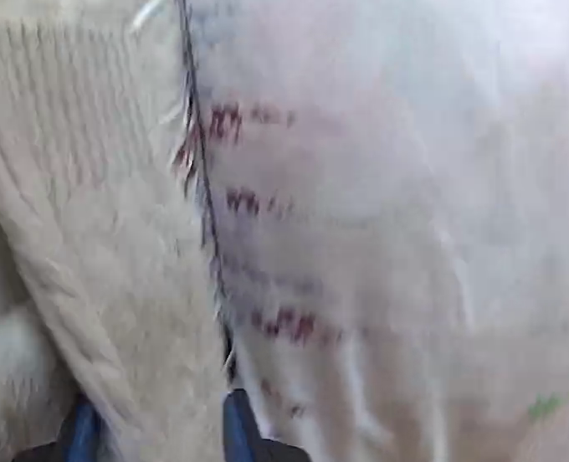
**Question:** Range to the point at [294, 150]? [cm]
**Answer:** 20.4 cm

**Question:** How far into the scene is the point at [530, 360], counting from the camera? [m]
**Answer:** 0.234 m

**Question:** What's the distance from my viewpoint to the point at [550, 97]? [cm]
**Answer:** 18.8 cm

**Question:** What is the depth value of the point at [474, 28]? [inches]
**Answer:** 7.1 in

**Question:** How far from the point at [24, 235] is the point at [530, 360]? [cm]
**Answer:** 23.4 cm

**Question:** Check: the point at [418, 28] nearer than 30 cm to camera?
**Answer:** yes

